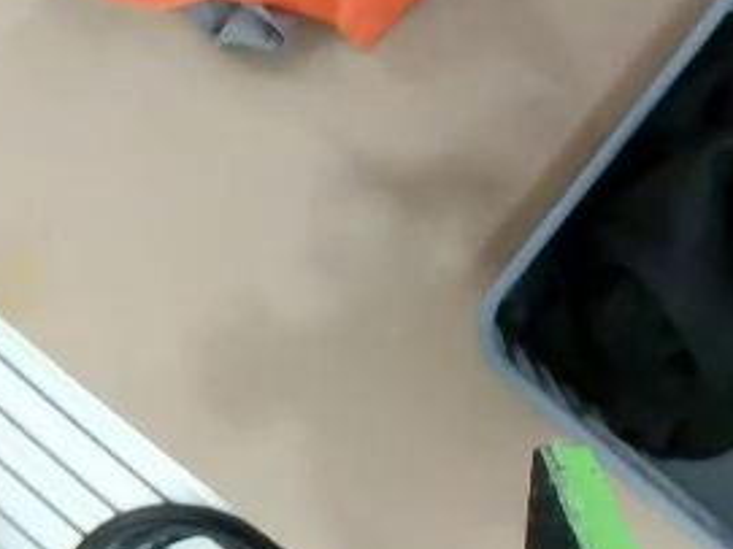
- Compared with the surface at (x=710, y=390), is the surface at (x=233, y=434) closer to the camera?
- no
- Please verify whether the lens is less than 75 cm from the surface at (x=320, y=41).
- yes
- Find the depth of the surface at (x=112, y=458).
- Close to 64.9 cm.
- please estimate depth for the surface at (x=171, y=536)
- I'd say 63.3 cm.
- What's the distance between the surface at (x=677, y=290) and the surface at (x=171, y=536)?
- About 41.7 cm apart.
